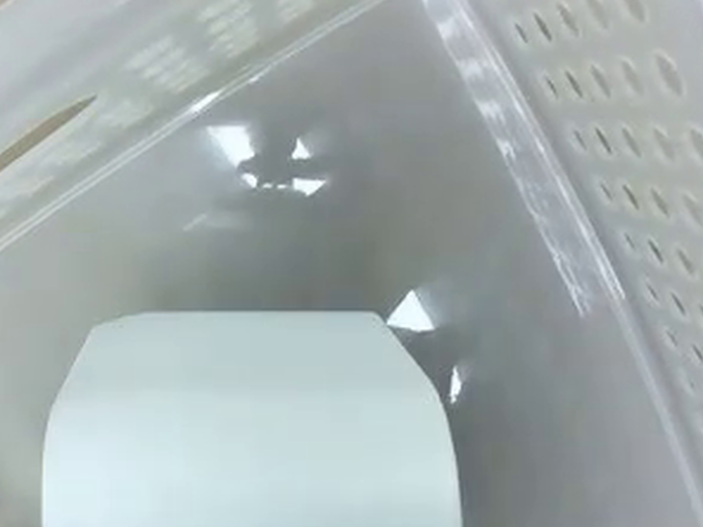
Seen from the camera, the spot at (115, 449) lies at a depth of 92 millimeters.
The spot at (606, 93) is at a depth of 144 millimeters.
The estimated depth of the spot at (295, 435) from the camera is 97 millimeters.
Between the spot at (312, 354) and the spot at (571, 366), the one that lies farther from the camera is the spot at (571, 366).
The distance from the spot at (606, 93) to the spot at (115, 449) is 102 millimeters.
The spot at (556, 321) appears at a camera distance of 190 millimeters.
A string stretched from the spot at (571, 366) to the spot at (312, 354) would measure 97 millimeters.
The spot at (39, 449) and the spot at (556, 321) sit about 122 millimeters from each other.
